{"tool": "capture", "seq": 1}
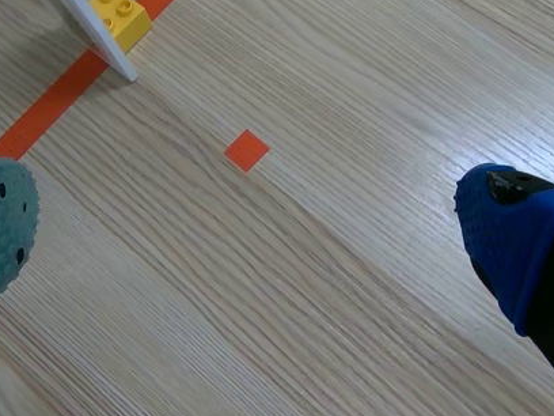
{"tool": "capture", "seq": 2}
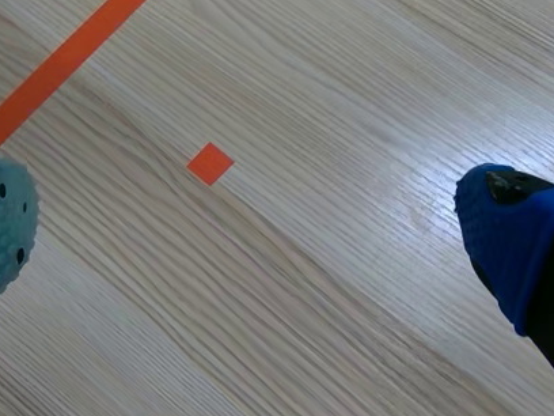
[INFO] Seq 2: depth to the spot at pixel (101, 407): 11.1 inches
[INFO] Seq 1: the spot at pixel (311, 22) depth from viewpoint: 12.8 inches
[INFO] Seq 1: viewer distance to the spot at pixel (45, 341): 11.9 inches
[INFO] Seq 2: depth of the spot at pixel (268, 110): 12.4 inches
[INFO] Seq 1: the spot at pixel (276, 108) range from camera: 12.5 inches
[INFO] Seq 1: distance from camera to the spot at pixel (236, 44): 12.9 inches
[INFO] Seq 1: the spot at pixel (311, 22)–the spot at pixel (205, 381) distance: 8.6 inches
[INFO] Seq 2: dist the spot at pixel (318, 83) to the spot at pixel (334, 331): 5.7 inches
